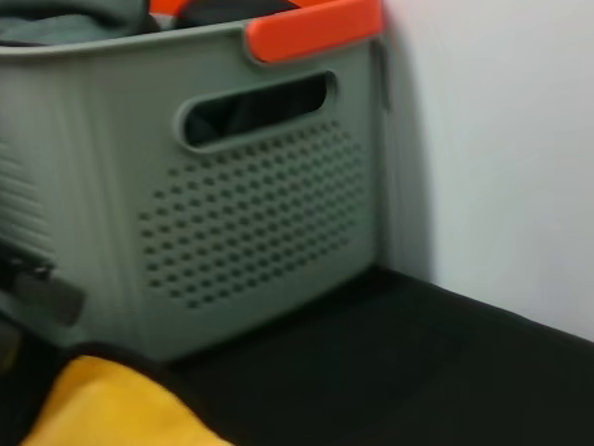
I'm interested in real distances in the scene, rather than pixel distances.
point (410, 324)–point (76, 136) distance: 24 cm
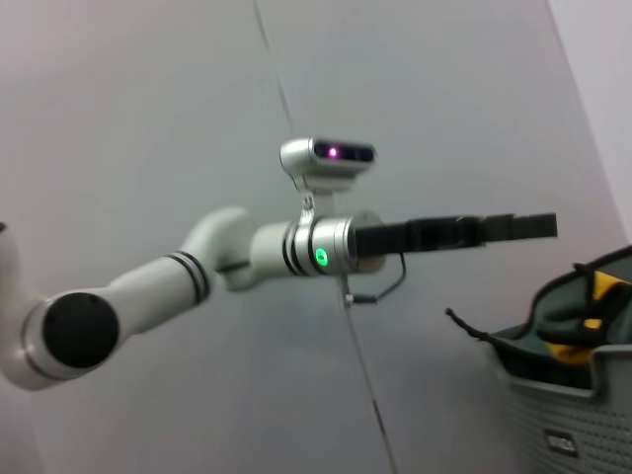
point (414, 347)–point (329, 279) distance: 14 cm
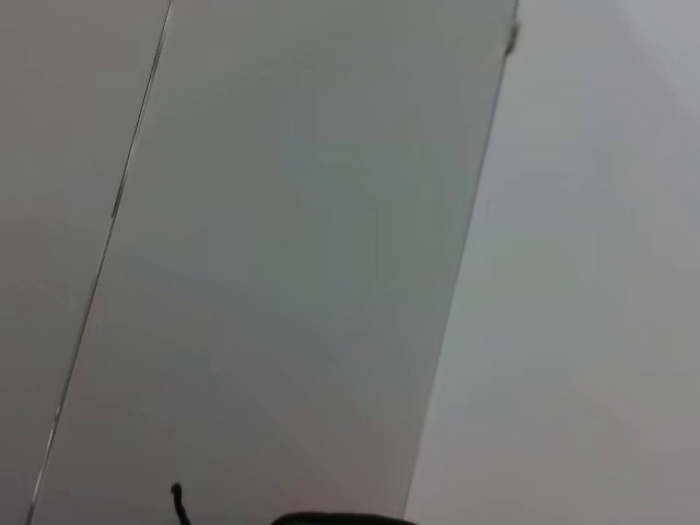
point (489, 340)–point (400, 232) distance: 16 cm
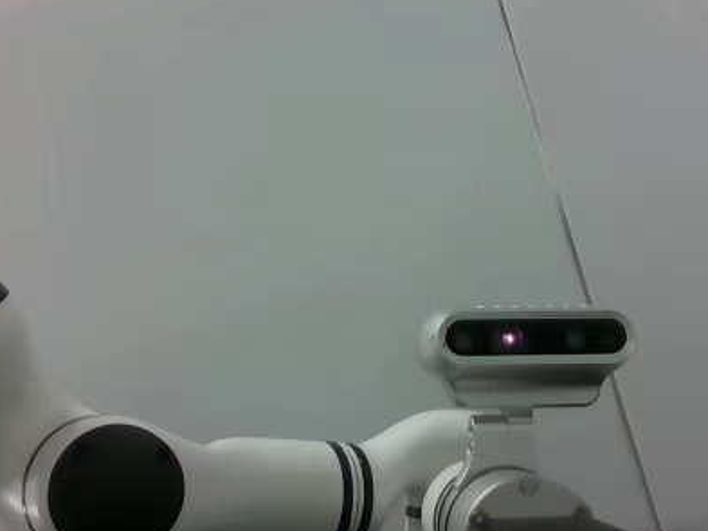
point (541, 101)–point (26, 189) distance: 36 cm
